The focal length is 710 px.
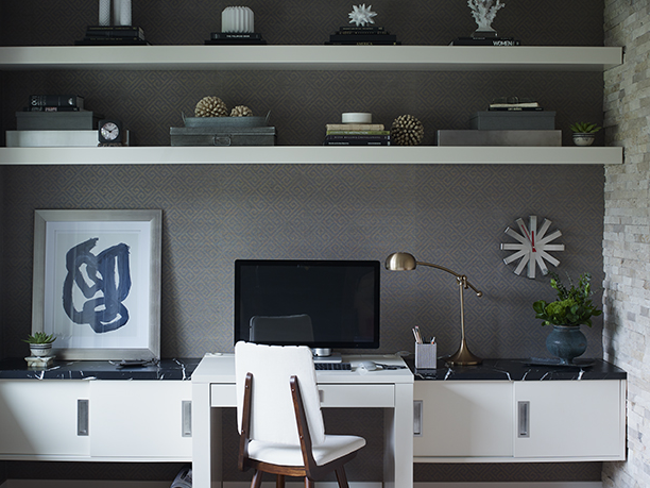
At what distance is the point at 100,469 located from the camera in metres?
3.69

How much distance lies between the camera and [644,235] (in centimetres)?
330

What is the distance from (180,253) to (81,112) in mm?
860

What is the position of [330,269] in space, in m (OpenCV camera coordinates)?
(0.03, 0.13, 3.56)

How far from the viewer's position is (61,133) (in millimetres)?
3457

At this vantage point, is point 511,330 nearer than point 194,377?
No

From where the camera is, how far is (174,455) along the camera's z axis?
3367 millimetres

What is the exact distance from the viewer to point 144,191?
370 cm

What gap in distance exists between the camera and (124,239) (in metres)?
3.70

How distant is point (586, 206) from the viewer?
375 centimetres

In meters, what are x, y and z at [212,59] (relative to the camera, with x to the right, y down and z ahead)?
(-0.54, -0.89, 3.42)

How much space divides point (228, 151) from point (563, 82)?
1790mm

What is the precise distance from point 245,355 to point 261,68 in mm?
1552

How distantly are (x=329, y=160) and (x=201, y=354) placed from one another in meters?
1.24

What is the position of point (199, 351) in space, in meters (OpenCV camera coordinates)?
(-0.67, 0.57, 3.73)

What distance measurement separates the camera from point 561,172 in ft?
12.3

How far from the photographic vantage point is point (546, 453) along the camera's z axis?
11.2ft

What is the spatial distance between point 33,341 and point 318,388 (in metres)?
1.48

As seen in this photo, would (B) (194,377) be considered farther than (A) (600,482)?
No

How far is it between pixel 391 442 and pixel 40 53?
8.22 ft
